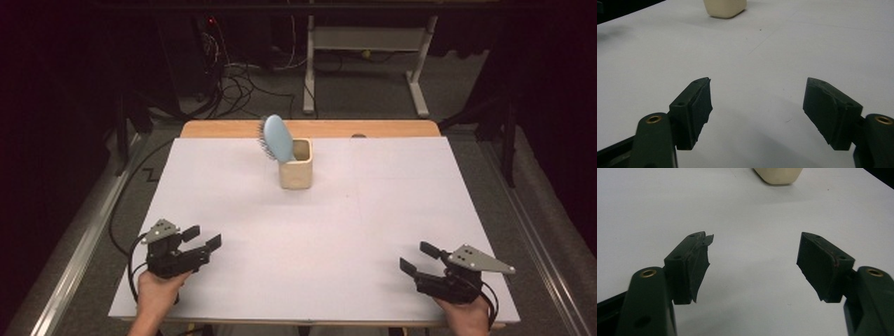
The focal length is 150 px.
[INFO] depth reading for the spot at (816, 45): 8.6 in
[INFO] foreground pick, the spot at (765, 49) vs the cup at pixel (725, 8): the spot at (765, 49)
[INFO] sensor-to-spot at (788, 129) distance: 5.2 in
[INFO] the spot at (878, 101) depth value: 5.5 in
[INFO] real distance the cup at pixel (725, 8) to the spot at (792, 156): 12.1 in
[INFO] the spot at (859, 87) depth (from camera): 6.0 in
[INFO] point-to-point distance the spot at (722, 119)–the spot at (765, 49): 5.1 in
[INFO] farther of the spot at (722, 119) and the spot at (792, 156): the spot at (722, 119)
